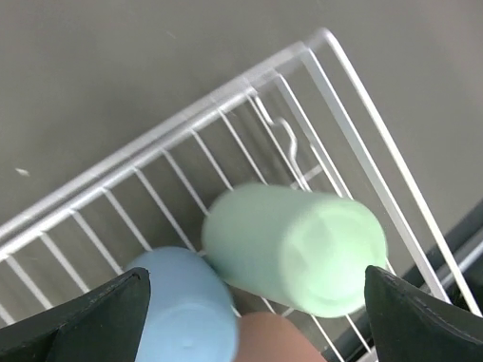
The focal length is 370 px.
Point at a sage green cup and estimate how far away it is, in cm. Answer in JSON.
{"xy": [296, 247], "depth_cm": 17.2}
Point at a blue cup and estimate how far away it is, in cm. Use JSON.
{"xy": [187, 349], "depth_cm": 18.4}
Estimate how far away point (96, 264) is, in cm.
31.0
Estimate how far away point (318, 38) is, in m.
0.357
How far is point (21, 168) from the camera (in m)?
0.290
